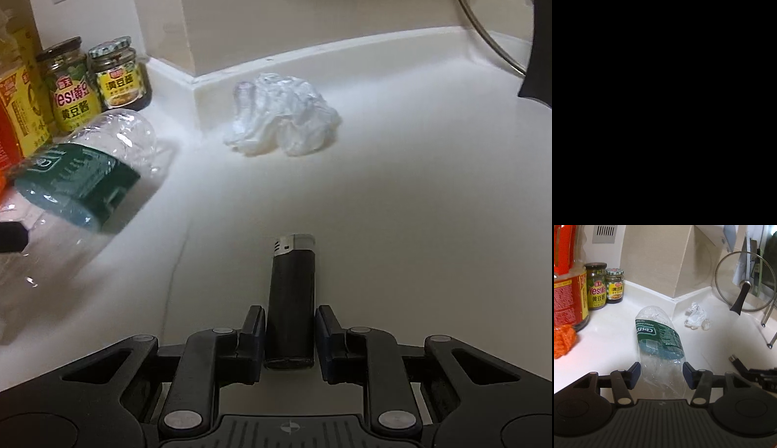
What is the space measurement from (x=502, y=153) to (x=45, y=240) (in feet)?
1.31

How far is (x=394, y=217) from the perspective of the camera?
0.759 feet

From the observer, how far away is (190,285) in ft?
0.68

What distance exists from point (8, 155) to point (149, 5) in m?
0.24

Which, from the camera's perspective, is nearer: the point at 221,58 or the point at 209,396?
the point at 209,396

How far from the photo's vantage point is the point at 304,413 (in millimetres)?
140

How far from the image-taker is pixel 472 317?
163mm

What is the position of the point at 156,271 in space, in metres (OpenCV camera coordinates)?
(-0.074, 0.030, 0.218)

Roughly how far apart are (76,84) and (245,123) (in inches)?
10.29

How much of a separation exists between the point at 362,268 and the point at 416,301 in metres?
0.04

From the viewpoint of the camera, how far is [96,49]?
39.5cm

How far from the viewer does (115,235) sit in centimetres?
25.2

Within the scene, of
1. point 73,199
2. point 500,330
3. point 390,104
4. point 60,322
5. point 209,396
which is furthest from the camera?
point 390,104

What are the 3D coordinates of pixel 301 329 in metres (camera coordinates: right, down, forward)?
(0.009, 0.038, 0.129)

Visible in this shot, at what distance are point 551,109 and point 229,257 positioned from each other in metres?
0.43

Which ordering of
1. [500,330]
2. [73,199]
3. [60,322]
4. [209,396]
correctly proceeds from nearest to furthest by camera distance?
[209,396], [500,330], [60,322], [73,199]

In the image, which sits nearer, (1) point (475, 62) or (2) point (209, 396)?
(2) point (209, 396)

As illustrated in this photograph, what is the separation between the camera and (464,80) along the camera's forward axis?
426 mm

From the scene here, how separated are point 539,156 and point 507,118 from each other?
8.1 centimetres

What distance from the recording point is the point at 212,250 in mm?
227

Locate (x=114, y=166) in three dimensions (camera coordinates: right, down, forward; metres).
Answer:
(-0.122, -0.043, 0.255)

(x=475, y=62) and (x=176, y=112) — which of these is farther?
(x=475, y=62)

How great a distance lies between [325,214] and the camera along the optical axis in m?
0.24
